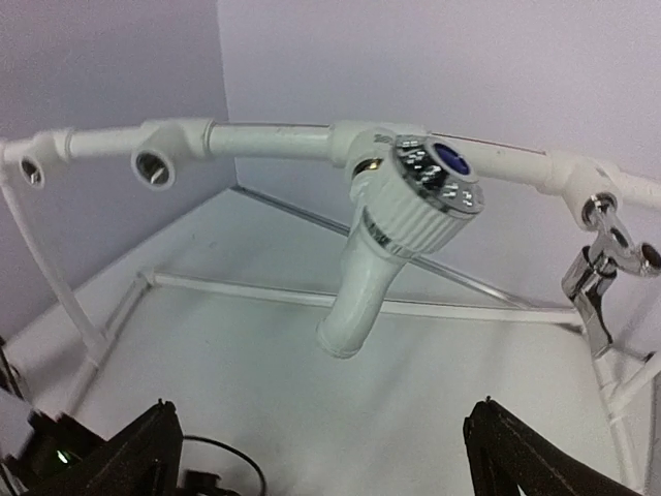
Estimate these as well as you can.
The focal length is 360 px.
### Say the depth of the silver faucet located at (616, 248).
0.168 meters

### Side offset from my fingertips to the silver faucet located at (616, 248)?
0.179 meters right

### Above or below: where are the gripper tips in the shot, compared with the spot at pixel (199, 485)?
above

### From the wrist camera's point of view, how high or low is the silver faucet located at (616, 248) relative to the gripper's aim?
0.013 meters up

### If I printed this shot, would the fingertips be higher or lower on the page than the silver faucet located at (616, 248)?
lower

